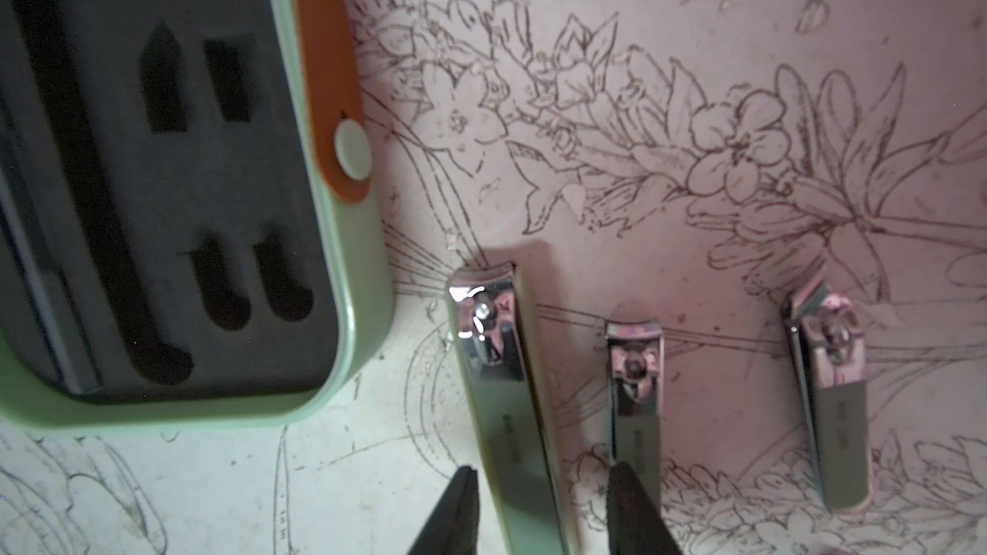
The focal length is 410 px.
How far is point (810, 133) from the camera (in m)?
0.087
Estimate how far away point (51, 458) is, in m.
0.126
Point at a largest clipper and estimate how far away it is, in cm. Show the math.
Location: (506, 404)
Edge pixels: (477, 438), (546, 423)
Size in the image = sqrt((546 - 477)**2 + (438 - 423)**2) = 71 px
Real size ~ 1.7 cm
Depth = focal length * real size / size in the image = 410 * 1.7 / 71 = 9.8 cm
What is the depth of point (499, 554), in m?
0.117
